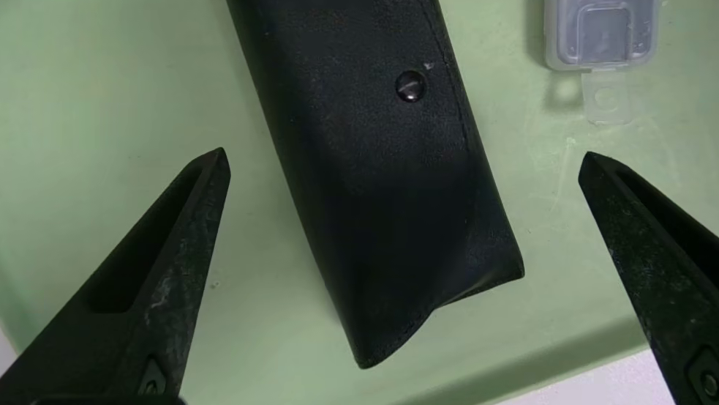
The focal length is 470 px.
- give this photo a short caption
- black snap case between gripper jaws
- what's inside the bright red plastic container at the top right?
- the plastic container at the top right is clear, not red, and it looks empty.
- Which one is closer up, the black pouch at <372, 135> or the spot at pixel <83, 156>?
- the black pouch at <372, 135>
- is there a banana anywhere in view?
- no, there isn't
